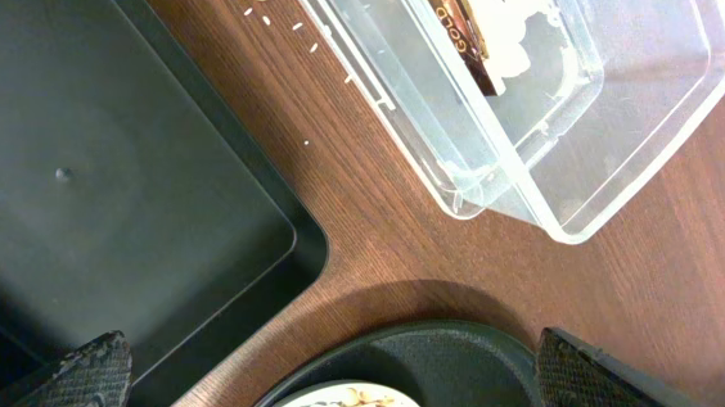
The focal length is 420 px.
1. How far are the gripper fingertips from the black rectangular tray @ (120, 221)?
about 20.1 cm
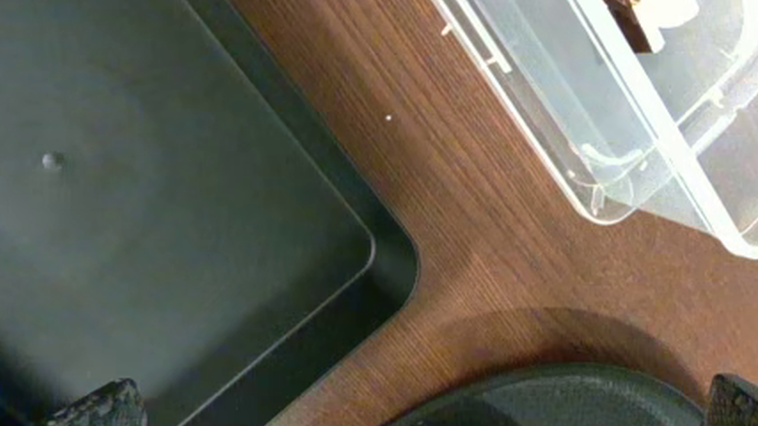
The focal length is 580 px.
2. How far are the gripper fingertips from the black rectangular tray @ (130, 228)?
about 20.1 cm
